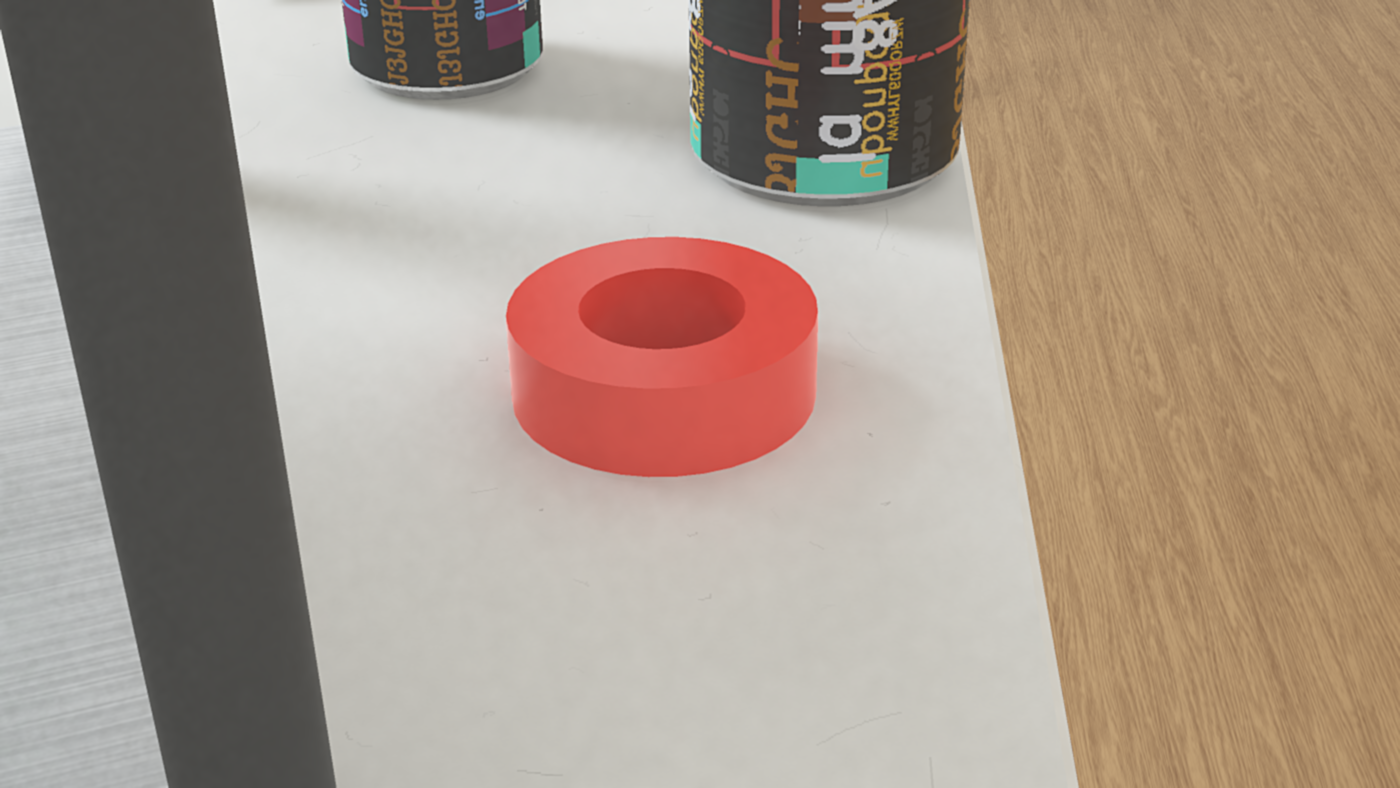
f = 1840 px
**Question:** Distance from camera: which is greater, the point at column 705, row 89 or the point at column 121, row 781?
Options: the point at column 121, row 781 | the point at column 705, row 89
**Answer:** the point at column 705, row 89

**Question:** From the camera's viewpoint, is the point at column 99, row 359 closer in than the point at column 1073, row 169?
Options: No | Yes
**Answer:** Yes

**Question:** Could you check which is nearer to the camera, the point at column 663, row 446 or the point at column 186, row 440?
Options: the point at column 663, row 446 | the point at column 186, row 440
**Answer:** the point at column 186, row 440

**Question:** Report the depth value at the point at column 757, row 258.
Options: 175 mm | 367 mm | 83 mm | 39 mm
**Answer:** 367 mm

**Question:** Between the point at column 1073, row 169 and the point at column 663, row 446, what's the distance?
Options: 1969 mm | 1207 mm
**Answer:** 1969 mm

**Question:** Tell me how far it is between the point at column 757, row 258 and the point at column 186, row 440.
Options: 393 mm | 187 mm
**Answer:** 187 mm

